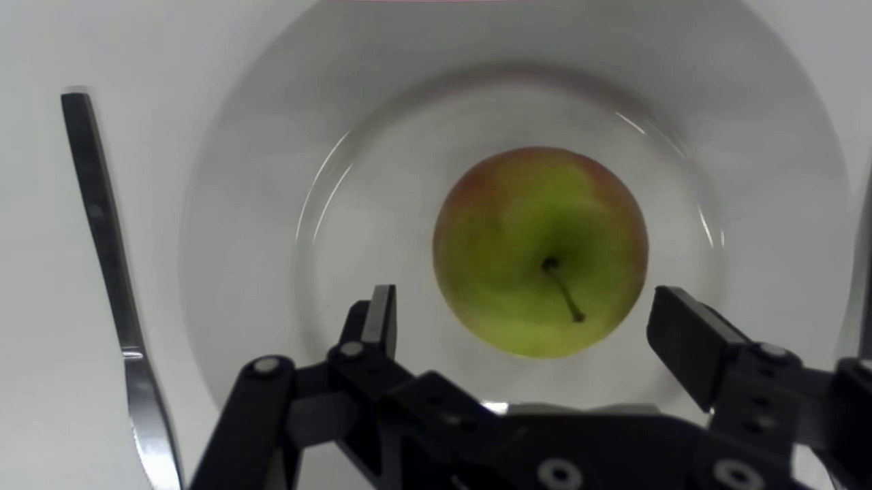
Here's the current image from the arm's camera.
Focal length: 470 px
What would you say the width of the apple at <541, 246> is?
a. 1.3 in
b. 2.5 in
b
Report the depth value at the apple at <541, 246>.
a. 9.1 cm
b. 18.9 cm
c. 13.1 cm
c
